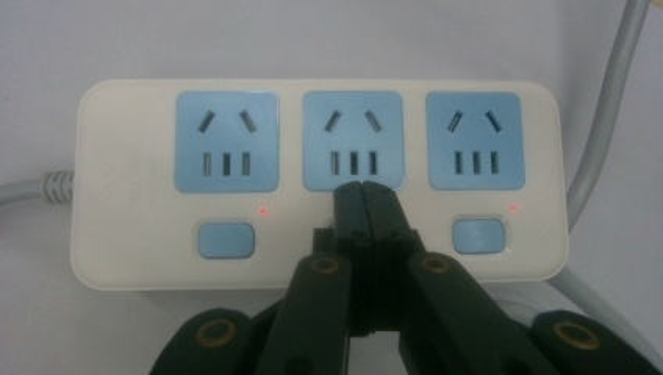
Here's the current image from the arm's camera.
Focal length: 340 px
The vector from the power strip located at [124, 250] to the point at [519, 83] has a length of 0.145 m.
From the lens, the power strip located at [124, 250] is about 0.108 m away.
The camera depth at the point at [490, 119] is 0.117 m.
Relative to the camera, the point at [546, 335] sits at a depth of 0.054 m.
